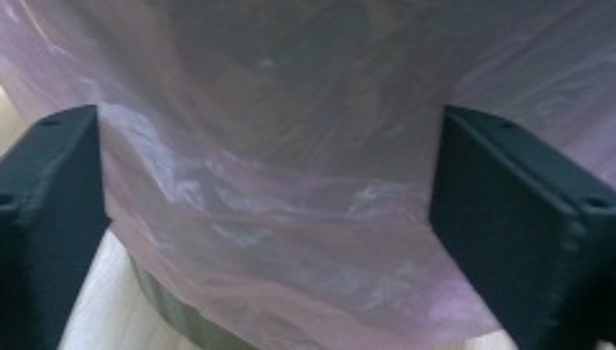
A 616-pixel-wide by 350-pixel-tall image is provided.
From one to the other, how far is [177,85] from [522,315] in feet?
0.24

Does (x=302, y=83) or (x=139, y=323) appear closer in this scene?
(x=302, y=83)

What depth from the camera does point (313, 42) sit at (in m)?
0.10

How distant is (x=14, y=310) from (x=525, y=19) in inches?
3.33

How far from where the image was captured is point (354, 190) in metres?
0.12

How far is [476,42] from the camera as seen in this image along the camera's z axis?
0.10 metres

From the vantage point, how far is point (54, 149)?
8.2cm

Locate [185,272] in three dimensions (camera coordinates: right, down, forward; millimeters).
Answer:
(-32, 25, 140)

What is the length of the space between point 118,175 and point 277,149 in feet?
0.13

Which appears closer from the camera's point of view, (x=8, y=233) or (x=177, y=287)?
(x=8, y=233)

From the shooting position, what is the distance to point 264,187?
12.6cm

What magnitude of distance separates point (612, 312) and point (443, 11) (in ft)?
0.15

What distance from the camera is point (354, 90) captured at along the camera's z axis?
0.11m

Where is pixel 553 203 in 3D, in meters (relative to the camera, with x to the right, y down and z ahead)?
(0.032, 0.003, 0.079)

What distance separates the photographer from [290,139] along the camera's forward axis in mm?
104

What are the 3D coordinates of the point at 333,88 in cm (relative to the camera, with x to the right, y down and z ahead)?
(0.5, -1.7, 10.9)

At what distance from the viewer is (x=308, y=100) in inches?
4.34

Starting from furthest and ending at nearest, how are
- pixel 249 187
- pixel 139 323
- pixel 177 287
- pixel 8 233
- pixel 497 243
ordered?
pixel 139 323 → pixel 177 287 → pixel 249 187 → pixel 497 243 → pixel 8 233

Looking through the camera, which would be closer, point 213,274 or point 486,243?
point 486,243

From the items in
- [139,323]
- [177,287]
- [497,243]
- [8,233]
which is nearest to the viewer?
[8,233]

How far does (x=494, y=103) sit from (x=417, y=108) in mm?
14

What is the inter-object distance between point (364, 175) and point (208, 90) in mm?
35

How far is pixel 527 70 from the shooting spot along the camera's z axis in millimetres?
96
